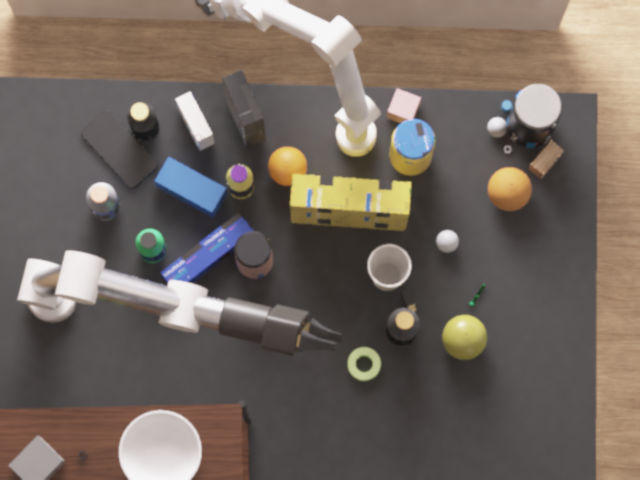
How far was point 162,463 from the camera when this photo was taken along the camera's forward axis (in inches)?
128.23

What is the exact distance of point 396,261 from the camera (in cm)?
361.0

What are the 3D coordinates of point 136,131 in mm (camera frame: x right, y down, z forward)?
(-331, -196, 3613)

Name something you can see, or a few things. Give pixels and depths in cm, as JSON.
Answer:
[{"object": "bottle", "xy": [402, 327], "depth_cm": 347.4}, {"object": "jar", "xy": [534, 116], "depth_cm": 354.3}]

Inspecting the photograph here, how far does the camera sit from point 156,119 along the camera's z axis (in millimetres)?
3617

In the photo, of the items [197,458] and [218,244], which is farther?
[218,244]

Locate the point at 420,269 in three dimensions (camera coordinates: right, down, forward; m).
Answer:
(0.183, 0.054, 3.642)

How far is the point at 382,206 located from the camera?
350.4cm

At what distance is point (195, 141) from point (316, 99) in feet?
0.78

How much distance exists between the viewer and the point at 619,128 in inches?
174.42

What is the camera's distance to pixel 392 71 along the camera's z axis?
4453 millimetres

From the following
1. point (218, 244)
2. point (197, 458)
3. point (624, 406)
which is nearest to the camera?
point (197, 458)

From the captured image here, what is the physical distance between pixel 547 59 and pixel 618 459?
898 mm

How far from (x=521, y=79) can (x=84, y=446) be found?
5.265ft

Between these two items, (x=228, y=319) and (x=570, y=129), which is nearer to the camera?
(x=228, y=319)

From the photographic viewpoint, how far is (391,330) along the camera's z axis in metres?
3.51

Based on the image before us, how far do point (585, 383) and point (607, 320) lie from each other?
2.513ft

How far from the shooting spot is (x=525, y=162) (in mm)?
3679
